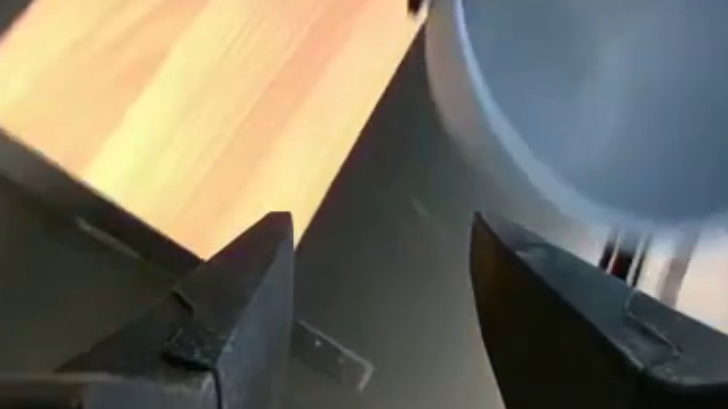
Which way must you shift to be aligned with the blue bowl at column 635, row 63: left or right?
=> right
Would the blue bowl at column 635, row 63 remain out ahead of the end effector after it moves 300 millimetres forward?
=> No
